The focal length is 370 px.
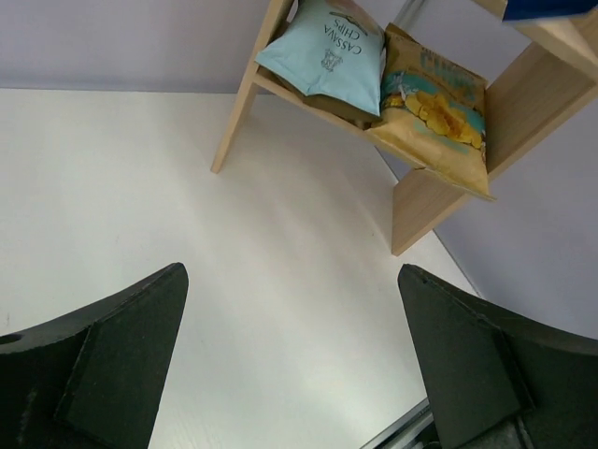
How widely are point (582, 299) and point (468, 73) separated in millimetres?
484

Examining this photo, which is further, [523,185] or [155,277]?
[523,185]

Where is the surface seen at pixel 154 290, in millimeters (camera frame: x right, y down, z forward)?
(-46, 20, 114)

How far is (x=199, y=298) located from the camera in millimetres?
514

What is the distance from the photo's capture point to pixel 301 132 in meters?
0.831

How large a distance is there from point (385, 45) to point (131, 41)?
1.410 feet

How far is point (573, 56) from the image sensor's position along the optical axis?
1.344 ft

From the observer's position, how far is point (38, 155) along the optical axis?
53.3cm

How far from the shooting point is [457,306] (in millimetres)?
99

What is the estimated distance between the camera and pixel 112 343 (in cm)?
8.9

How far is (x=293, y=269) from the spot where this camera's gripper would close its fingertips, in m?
0.463

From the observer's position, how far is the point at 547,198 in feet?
2.307

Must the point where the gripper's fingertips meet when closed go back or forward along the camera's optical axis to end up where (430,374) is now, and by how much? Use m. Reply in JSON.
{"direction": "back", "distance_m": 0.031}

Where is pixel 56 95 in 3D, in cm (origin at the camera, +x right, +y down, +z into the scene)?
(-41.1, -22.3, 60.7)

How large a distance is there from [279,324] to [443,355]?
0.454 m

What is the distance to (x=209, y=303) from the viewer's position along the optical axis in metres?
0.517

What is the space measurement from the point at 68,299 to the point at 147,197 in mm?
190

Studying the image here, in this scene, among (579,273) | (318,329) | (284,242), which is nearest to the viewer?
(318,329)

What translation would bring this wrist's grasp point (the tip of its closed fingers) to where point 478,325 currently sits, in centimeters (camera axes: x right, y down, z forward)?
(4.5, 0.4, -6.2)

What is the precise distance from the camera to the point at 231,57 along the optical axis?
0.735 m

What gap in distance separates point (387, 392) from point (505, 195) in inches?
19.07

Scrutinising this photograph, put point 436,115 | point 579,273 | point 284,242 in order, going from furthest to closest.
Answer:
1. point 579,273
2. point 284,242
3. point 436,115

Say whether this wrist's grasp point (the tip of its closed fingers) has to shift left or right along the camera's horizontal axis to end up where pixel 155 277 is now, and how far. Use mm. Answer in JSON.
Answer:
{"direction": "left", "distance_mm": 48}

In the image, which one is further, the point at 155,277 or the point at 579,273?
the point at 579,273

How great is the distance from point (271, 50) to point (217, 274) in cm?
31.9

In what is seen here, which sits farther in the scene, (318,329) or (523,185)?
(523,185)

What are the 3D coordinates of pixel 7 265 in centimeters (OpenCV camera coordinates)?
(-35.5, 4.5, 43.7)
